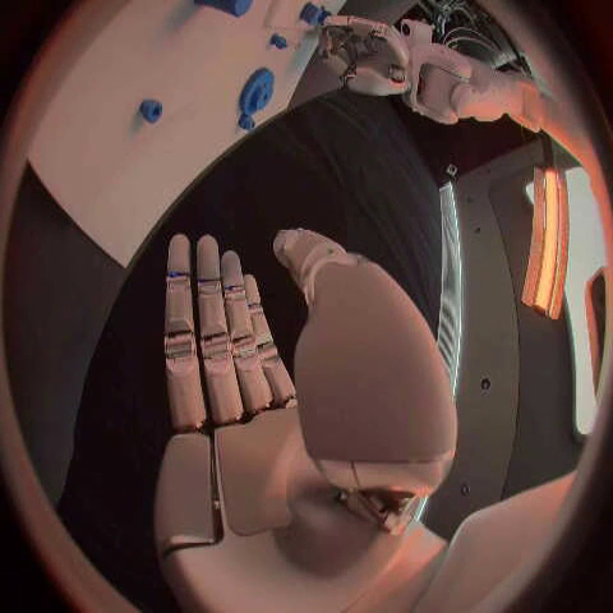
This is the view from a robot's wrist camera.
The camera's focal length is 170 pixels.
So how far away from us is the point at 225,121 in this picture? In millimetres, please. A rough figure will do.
about 164 millimeters
